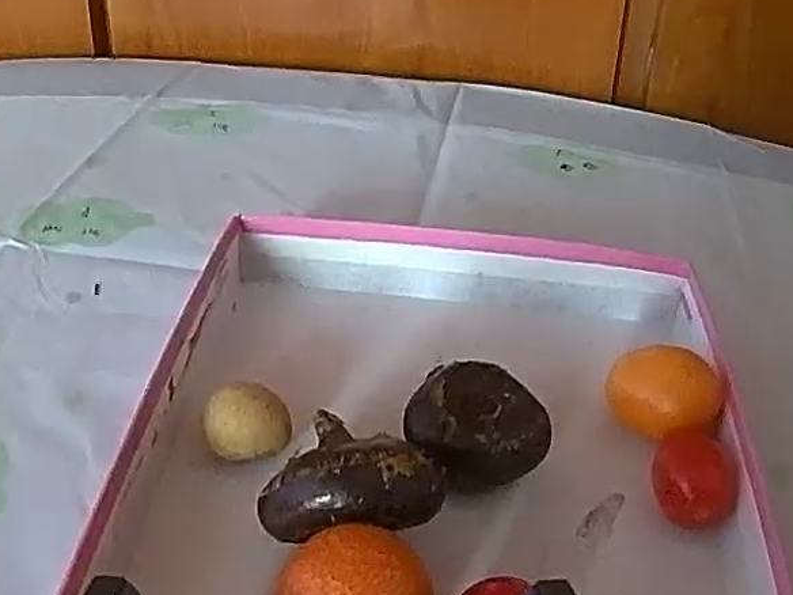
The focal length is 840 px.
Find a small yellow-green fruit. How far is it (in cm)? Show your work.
Location: (246, 423)
Opposite edges: (203, 421), (291, 421)
Size in the image = 291 - 203 = 88 px
True size ≈ 2.8 cm
Depth = focal length × true size / size in the image = 840 × 2.8 / 88 = 26.7 cm
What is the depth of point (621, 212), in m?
0.407
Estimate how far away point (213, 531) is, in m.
0.252
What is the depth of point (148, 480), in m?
0.255
